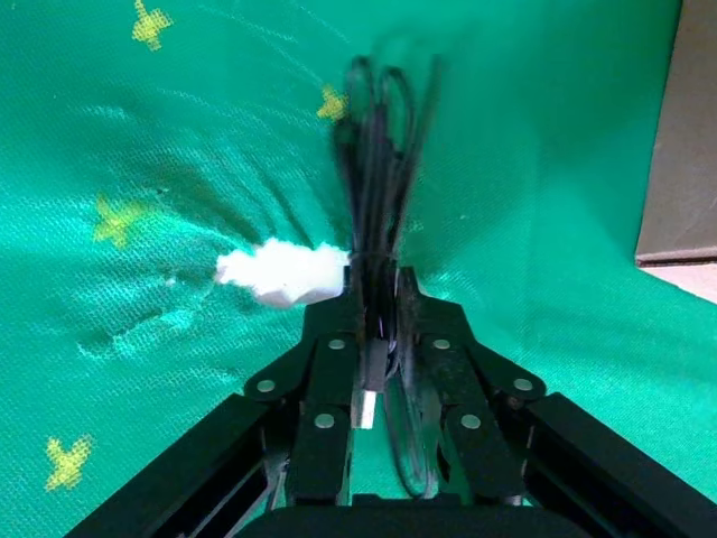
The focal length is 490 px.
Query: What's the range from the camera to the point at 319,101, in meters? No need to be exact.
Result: Around 0.18 m.
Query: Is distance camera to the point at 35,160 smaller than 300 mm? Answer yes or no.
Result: Yes
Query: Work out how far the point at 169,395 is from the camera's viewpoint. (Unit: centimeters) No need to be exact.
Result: The depth is 15 cm.
